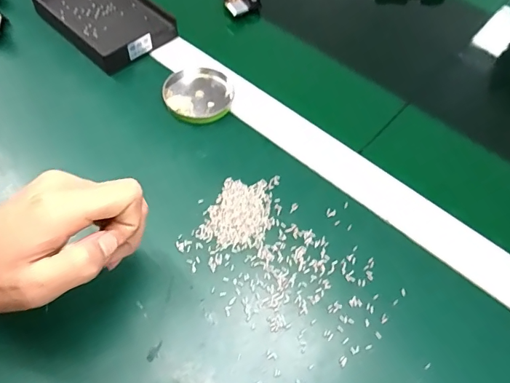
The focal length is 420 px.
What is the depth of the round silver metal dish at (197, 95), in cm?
40.5
